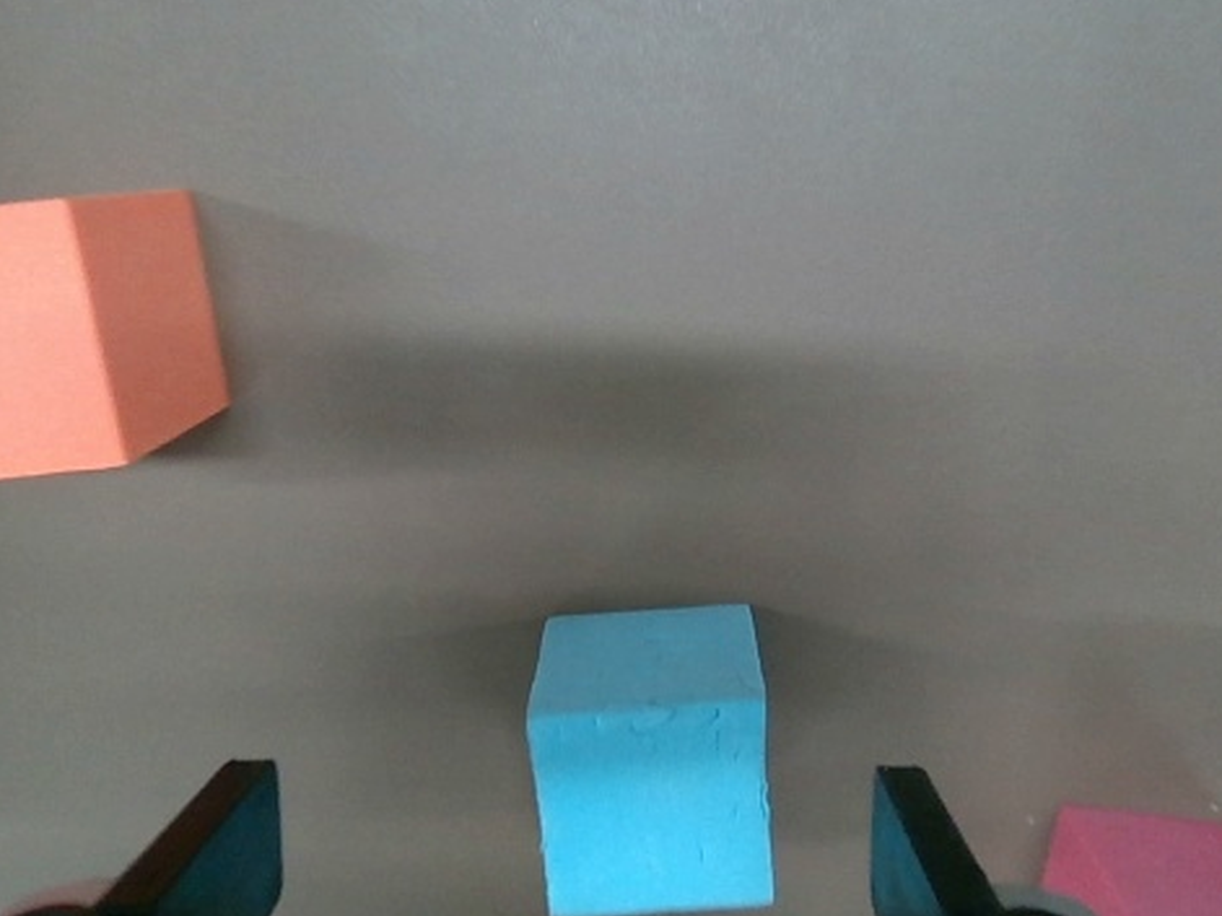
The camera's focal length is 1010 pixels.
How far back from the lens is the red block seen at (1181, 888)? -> 11.3 in from the camera.
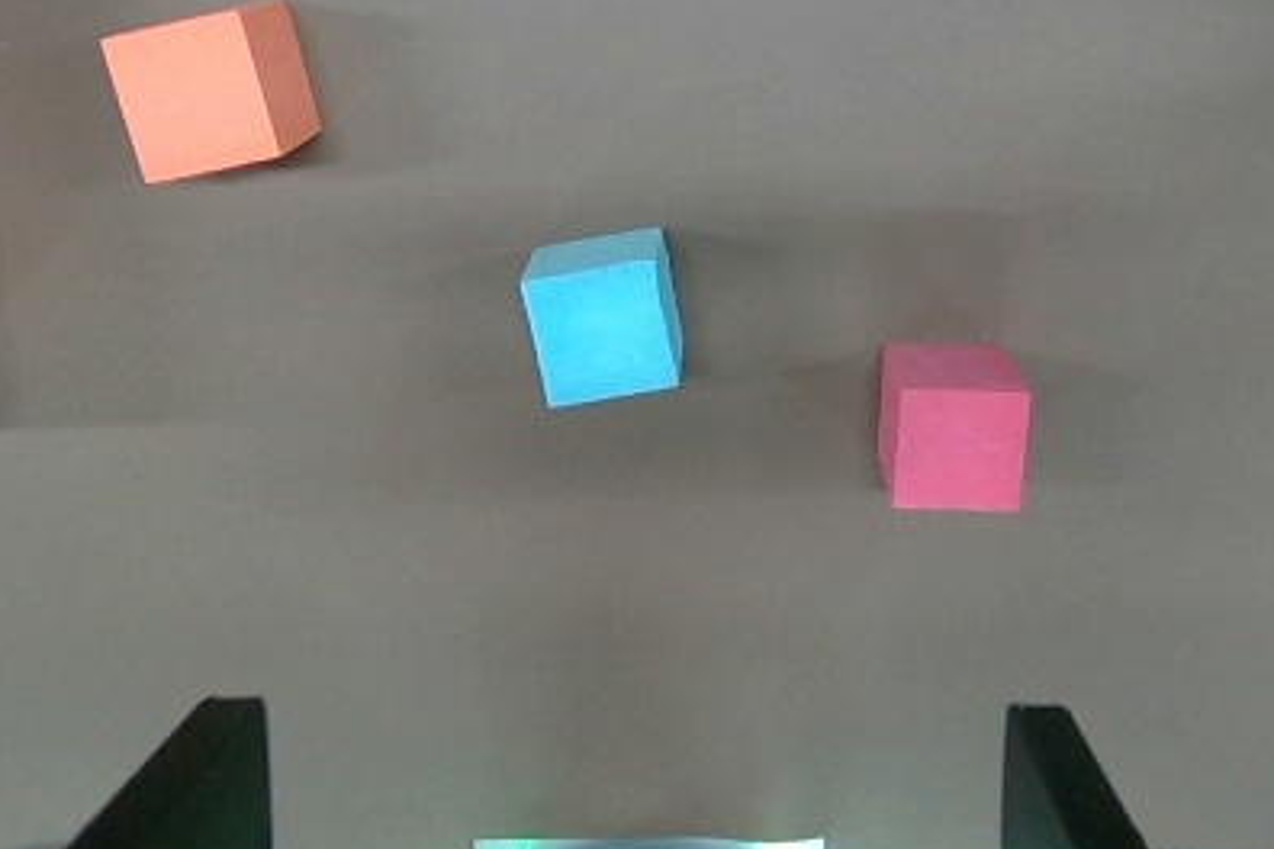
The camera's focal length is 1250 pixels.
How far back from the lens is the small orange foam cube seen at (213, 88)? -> 20.0 in from the camera.
